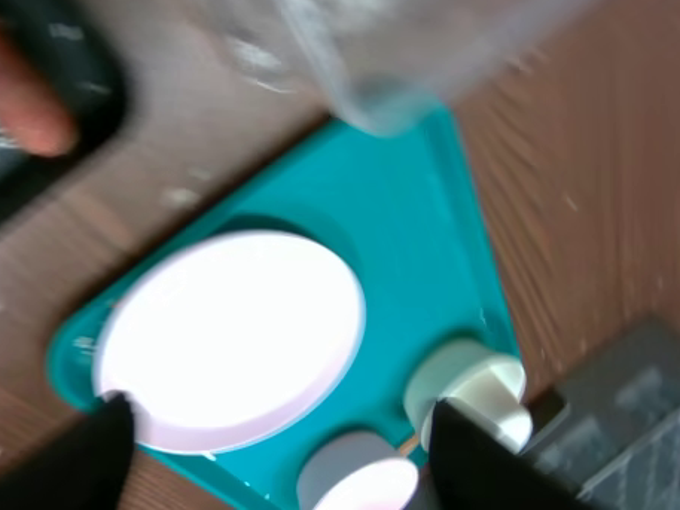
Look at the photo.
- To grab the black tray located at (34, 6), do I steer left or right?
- Left.
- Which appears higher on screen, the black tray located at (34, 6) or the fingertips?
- The black tray located at (34, 6).
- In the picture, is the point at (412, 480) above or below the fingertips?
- Below.
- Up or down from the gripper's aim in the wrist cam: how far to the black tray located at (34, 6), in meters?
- Up: 0.073m.
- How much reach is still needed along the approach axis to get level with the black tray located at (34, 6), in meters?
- Approximately 0.154m.
